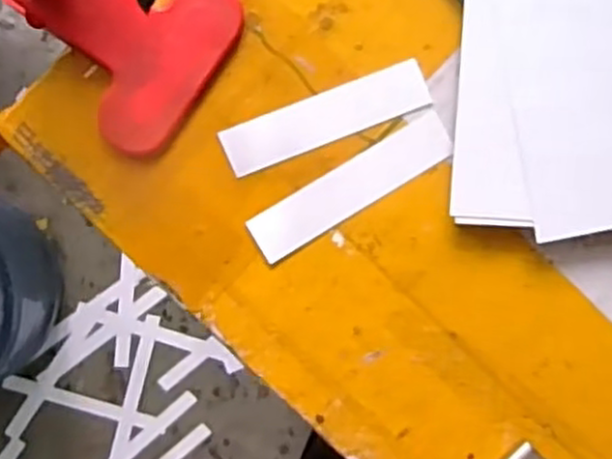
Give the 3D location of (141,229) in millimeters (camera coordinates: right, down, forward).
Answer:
(-65, 0, 292)

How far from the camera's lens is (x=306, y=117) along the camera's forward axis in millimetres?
297

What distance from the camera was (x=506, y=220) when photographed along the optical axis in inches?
11.47

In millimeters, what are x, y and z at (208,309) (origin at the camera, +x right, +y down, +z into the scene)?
(-39, 32, 294)

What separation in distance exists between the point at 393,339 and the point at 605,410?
93 mm

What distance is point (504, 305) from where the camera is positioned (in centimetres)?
30.1

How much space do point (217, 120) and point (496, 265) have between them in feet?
0.416

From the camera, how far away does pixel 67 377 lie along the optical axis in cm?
100.3

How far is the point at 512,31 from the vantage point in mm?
289

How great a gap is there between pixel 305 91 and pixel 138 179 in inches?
2.94

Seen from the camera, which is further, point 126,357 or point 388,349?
point 126,357

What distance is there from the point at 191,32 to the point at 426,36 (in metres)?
0.094

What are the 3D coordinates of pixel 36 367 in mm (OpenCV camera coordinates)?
(-364, 186, 995)

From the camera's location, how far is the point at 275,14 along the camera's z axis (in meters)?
0.296

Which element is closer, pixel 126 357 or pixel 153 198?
pixel 153 198

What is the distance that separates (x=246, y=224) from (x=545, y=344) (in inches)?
5.19

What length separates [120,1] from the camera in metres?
0.283

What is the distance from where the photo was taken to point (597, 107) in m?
0.291

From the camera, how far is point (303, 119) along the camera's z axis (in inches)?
11.66

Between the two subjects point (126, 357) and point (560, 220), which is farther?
point (126, 357)

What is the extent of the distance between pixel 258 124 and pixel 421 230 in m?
0.078
